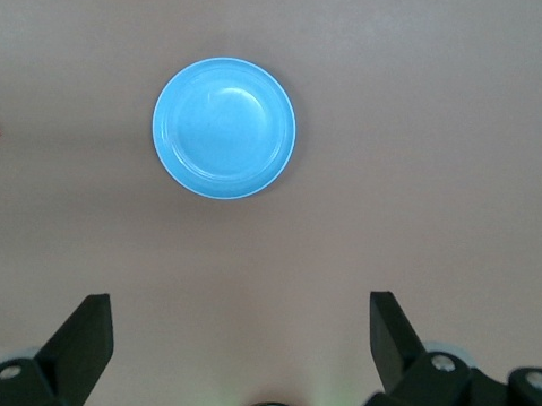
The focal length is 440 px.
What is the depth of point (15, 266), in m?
0.674
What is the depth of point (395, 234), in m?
0.645
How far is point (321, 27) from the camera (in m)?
0.600
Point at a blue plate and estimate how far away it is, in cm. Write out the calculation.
Location: (225, 130)
Endpoints: (153, 128), (295, 128)
Size in pixels = 295 − 153 = 142 px
Actual size ≈ 19.7 cm
Depth = focal length × actual size ÷ size in pixels = 440 × 19.7 ÷ 142 = 61.0 cm
